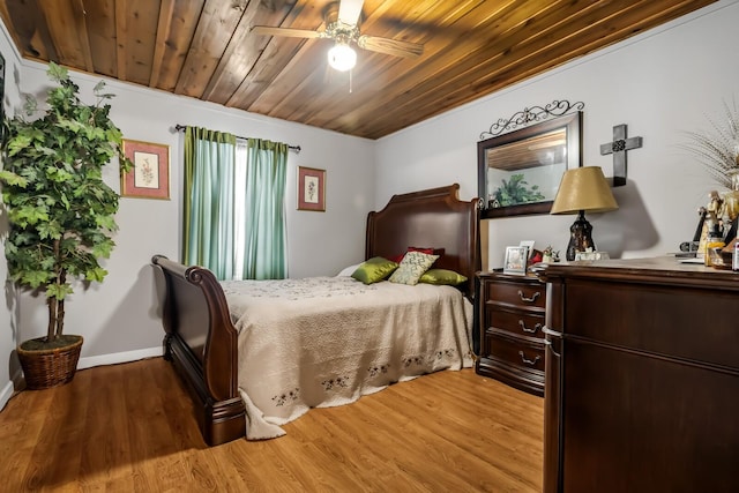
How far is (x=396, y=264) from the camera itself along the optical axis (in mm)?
3615

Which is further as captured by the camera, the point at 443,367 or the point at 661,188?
the point at 443,367

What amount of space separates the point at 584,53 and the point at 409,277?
2.22 meters

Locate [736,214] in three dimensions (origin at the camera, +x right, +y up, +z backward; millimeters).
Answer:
(1035, 91, -998)

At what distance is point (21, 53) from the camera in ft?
8.71

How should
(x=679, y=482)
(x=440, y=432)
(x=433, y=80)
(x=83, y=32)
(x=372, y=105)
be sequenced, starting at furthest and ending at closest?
(x=372, y=105), (x=433, y=80), (x=83, y=32), (x=440, y=432), (x=679, y=482)

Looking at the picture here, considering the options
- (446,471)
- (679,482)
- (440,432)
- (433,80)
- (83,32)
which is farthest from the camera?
(433,80)

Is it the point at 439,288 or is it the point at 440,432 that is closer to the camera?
the point at 440,432

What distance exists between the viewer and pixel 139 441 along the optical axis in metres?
1.90

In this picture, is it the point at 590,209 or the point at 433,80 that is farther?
the point at 433,80

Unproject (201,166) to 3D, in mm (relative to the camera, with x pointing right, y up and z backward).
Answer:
(-1652, 783, -3475)

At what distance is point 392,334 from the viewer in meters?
2.70

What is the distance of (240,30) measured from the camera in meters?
2.33

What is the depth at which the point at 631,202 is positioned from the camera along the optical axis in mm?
2400

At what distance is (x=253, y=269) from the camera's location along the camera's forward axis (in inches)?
148

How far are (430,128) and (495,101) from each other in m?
0.85

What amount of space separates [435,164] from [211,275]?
2797 millimetres

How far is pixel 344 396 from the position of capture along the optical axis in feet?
7.97

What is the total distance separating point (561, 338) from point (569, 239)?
1971 mm

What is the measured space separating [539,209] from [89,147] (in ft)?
11.6

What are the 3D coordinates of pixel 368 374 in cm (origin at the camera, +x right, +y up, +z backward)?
(0, -93, -257)

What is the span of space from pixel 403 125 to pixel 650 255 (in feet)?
9.29

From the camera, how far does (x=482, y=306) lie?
295 centimetres
